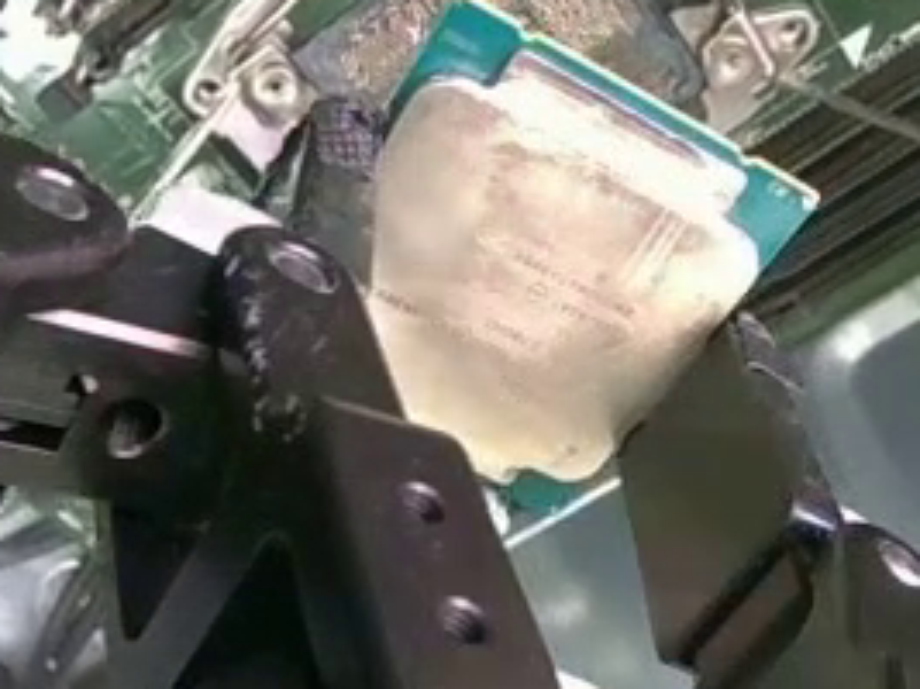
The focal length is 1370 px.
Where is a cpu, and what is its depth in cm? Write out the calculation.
Pixel: (556, 256)
Edges: (372, 166), (688, 356)
Apparent size = √((688 - 372)² + (356 - 166)²) = 369 px
True size ≈ 4.1 cm
Distance = focal length · true size / apparent size = 1370 · 4.1 / 369 = 15.2 cm
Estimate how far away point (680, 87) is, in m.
0.254
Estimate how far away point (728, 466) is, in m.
0.137
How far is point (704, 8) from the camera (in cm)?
24.8
